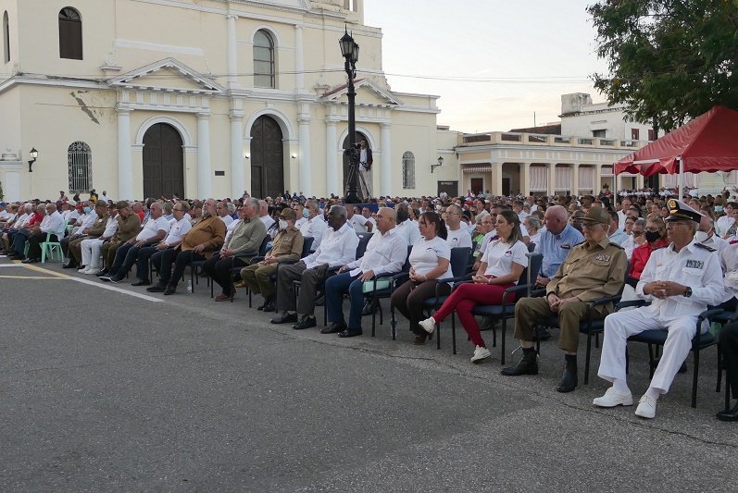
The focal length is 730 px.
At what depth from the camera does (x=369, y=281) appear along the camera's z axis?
876cm

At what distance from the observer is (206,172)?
117 feet

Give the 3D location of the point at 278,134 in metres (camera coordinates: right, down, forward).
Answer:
(-4.85, -5.99, 39.22)

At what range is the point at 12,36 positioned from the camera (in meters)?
31.0

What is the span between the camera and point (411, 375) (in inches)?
269

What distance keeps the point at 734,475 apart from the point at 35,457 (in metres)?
4.37

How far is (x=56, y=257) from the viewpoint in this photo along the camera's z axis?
19156mm

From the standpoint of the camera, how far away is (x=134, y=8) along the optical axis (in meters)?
33.6

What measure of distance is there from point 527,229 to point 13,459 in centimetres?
800

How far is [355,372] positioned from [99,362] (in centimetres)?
264

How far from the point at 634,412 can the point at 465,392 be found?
1.36 metres

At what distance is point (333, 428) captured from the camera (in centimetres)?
531

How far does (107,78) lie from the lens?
32.1 metres

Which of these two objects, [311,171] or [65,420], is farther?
[311,171]

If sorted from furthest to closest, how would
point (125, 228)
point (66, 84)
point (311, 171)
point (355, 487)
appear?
point (311, 171) > point (66, 84) > point (125, 228) > point (355, 487)

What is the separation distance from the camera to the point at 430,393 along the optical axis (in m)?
6.20

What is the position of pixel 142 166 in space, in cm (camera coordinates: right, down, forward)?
(-1035, -367, 3344)

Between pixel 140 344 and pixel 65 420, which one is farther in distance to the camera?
pixel 140 344

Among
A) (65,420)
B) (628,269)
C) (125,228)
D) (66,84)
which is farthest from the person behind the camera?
(66,84)

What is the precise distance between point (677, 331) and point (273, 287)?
6220mm

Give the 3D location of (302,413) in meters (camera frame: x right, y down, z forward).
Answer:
(-0.51, 1.29, 5.65)

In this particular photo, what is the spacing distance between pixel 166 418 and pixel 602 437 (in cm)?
319

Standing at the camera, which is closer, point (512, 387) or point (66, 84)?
point (512, 387)
